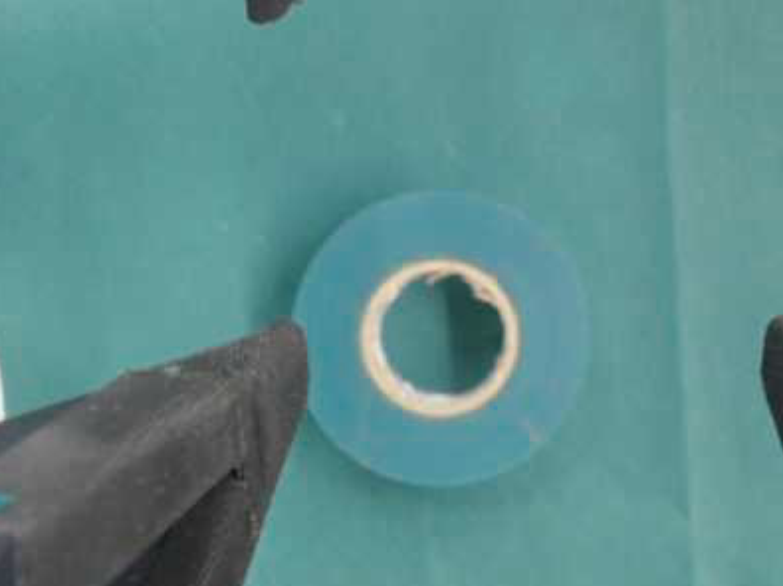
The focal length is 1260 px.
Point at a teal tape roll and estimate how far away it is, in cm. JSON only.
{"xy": [425, 438], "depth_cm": 30.9}
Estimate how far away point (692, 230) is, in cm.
32.5
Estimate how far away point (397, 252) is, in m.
0.309
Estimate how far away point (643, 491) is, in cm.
32.7
